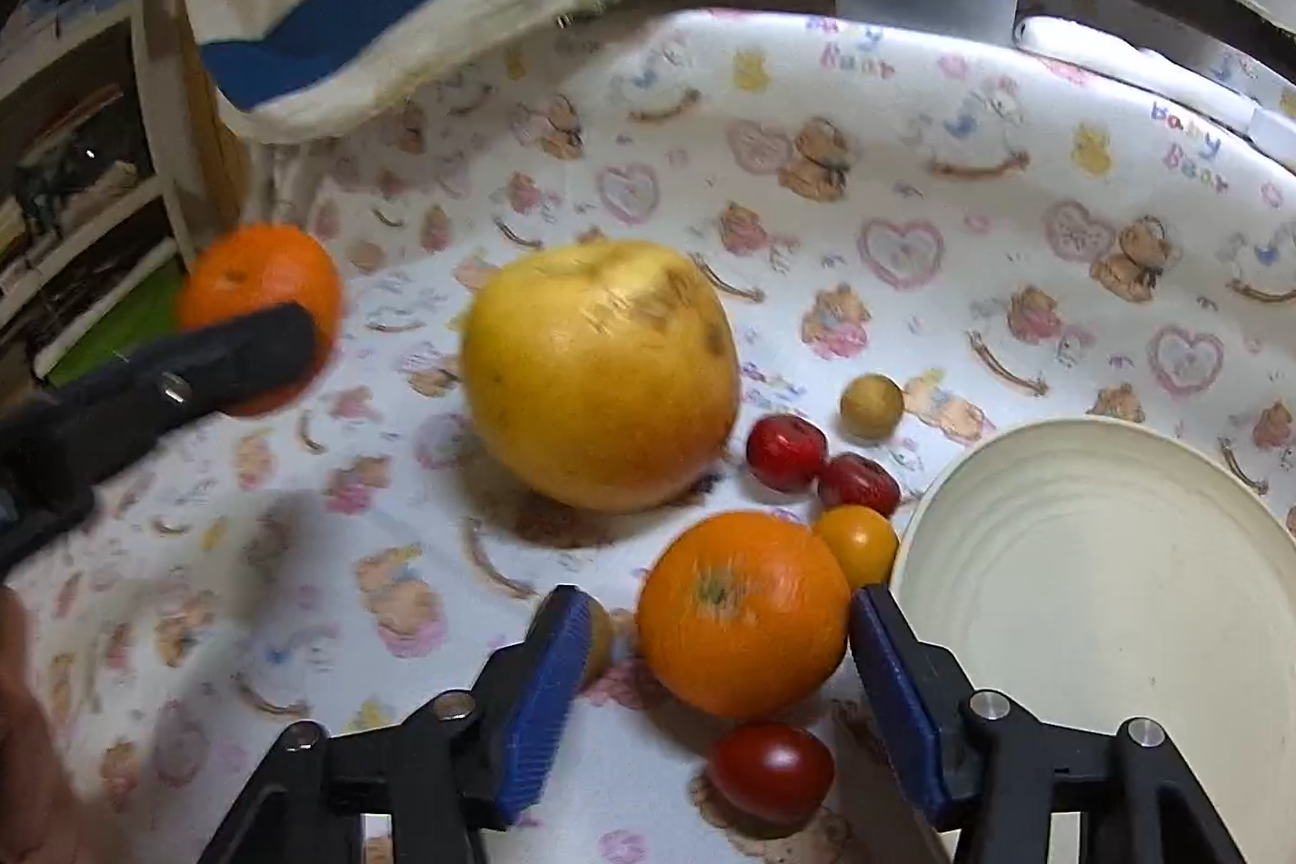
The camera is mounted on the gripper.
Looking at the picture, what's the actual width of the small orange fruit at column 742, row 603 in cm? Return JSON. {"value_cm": 4.7}
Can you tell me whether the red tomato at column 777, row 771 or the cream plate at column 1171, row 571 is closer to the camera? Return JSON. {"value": "red tomato"}
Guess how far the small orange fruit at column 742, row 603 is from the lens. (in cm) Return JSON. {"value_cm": 11.0}
